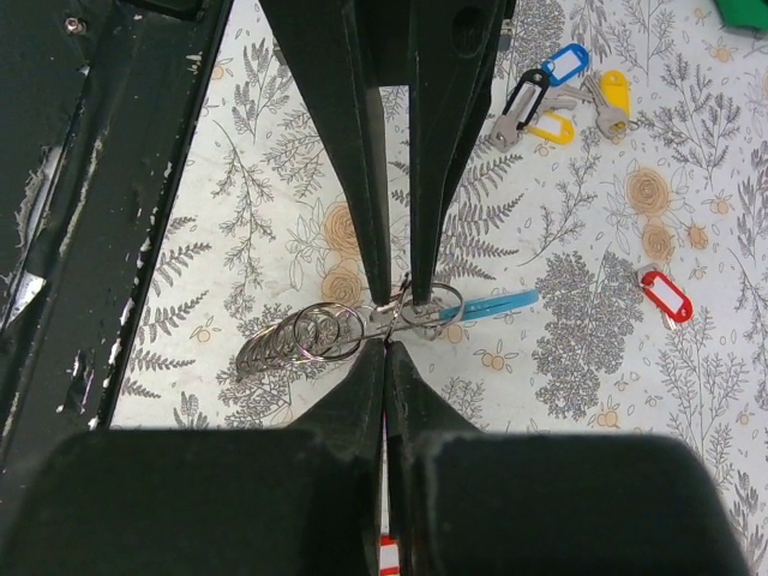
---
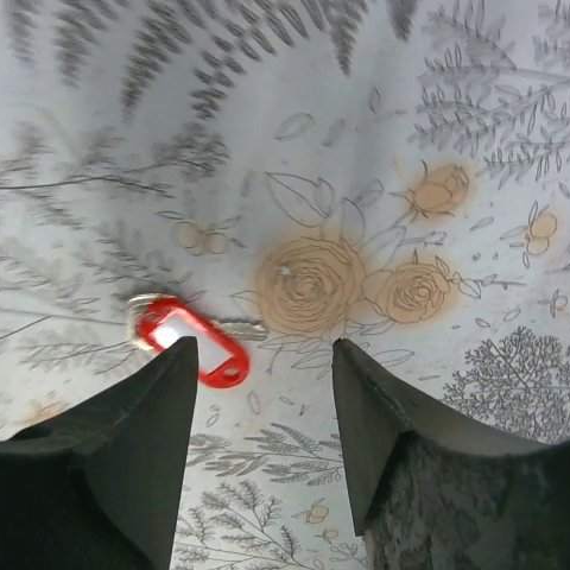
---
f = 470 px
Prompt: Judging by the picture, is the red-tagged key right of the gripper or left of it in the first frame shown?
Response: right

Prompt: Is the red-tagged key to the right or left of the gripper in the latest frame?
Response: left

